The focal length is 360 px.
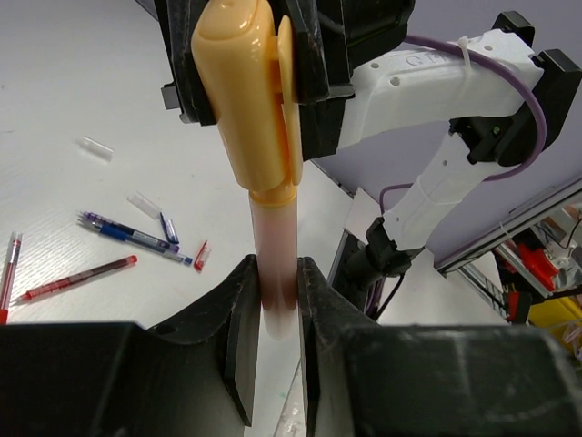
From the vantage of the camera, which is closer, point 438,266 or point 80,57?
point 80,57

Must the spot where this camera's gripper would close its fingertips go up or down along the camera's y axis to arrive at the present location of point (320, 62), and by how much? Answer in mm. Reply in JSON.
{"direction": "up", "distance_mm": 49}

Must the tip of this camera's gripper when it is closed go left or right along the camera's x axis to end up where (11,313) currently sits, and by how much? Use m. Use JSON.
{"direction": "left", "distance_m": 0.247}

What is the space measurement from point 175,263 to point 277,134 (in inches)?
15.80

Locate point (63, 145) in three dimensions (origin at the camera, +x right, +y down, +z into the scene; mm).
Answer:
(-290, -98, 442)

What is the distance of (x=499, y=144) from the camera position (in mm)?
354

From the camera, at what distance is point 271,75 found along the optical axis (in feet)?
0.233

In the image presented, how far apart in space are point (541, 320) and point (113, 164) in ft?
12.294

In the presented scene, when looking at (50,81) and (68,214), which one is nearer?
(68,214)

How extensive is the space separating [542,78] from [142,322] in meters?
0.445

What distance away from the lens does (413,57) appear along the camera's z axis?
0.284 metres

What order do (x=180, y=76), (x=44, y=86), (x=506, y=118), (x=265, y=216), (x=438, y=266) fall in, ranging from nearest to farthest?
(x=180, y=76), (x=265, y=216), (x=506, y=118), (x=44, y=86), (x=438, y=266)

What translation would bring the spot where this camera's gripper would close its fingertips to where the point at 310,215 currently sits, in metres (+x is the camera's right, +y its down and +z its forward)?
(0.038, -0.032, 0.545)

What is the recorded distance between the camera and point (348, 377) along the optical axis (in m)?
0.032

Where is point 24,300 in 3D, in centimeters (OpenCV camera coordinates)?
(-25.0, 7.1, 32.6)

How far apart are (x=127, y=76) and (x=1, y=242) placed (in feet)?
1.203

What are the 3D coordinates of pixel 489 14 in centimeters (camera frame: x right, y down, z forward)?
(34.2, -36.5, 61.4)

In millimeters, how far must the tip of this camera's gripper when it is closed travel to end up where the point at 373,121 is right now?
183

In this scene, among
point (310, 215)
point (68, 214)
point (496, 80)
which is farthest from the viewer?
point (310, 215)

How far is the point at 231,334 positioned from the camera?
0.069m

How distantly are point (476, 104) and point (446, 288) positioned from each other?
66.4 cm

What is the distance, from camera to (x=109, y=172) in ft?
1.520

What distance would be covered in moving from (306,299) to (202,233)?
42.9 cm

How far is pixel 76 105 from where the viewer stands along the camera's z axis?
49.1 centimetres

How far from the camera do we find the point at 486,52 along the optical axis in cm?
29.1

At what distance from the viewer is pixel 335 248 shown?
0.683m

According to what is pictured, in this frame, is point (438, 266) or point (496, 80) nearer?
point (496, 80)
